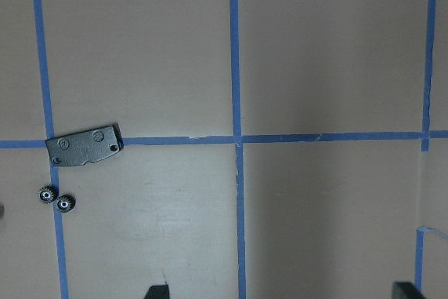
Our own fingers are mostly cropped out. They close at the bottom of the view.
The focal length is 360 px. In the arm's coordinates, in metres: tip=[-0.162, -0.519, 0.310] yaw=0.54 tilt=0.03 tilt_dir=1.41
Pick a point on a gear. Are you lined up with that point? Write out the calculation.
Gear: pixel (47, 193)
Going straight down, the gripper lands at: (257, 182)
Error right in the image ≈ -0.271 m
Error up in the image ≈ -0.008 m
Image right, in the arm's axes = (cos(yaw), sin(yaw)) = (cos(0.54), sin(0.54)) = (0.858, 0.514)
Image up, in the arm's axes = (-sin(yaw), cos(yaw)) = (-0.514, 0.858)
Move = error right * image right + error up * image up = -0.271 * (0.858, 0.514) + (-0.008) * (-0.514, 0.858) = (-0.228, -0.146) m
New position = tip + move = (-0.162, -0.519) + (-0.228, -0.146) = (-0.390, -0.665) m
Length of the move = sqrt((-0.228)^2 + (-0.146)^2) = 0.271 m
Lined up (within 0.02 m)? 0.271 >= 0.02, so no
